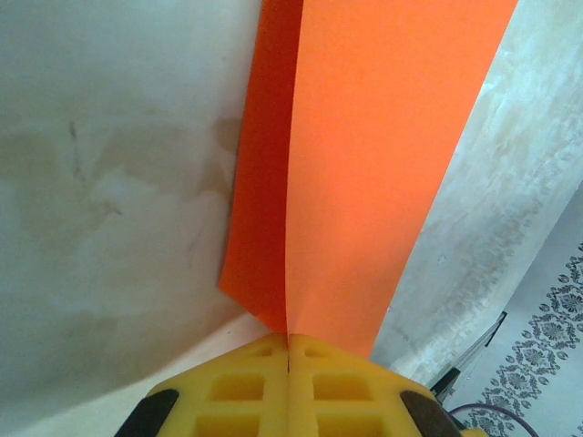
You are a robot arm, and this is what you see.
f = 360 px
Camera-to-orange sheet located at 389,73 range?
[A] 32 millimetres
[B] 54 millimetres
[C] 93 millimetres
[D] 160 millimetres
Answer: C
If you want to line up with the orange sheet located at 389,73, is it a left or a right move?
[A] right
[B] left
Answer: A
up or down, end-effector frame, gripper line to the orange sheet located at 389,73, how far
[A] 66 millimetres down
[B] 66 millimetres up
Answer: B
